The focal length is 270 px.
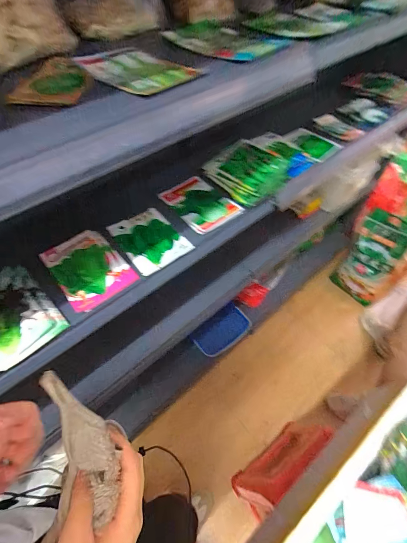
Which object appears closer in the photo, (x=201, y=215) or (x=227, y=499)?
(x=201, y=215)

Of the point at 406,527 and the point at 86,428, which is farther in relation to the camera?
the point at 406,527

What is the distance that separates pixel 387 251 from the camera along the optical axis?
137.4cm

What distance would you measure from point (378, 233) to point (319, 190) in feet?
1.712

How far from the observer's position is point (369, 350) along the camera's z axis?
1.445m

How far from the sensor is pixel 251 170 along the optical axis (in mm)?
712

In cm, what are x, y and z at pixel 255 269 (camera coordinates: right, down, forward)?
(20.5, -0.9, 108.1)

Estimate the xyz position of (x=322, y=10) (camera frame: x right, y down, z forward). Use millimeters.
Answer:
(302, -665, 698)

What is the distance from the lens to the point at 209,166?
764 millimetres

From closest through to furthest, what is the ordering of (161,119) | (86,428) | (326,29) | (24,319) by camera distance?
(86,428) < (161,119) < (24,319) < (326,29)

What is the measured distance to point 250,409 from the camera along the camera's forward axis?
4.148 feet

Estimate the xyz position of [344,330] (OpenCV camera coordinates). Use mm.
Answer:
(786, 331, 1526)

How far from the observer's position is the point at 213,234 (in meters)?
0.644

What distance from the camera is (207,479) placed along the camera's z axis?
1.154 m

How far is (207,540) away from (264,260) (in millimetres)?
1097

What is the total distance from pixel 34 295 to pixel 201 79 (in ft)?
1.613

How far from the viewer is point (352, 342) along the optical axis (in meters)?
1.485

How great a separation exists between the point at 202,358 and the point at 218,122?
1035 millimetres

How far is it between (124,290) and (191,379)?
80.4 cm

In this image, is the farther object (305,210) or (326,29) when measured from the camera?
(305,210)

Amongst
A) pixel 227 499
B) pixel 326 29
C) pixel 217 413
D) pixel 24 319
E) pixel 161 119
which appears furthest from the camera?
pixel 217 413

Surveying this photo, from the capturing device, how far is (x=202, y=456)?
1202 mm

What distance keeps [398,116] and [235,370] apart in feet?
4.155
